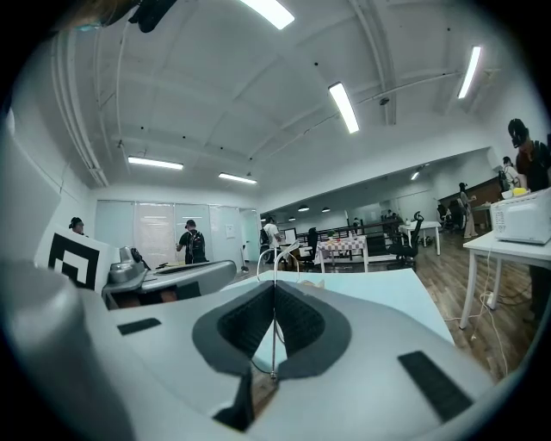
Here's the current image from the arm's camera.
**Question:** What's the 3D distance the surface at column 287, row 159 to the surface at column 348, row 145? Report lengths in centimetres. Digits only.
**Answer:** 201

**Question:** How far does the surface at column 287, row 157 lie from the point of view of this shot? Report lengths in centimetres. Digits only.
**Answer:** 411

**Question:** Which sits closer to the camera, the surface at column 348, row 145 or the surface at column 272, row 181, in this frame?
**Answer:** surface at column 348, row 145

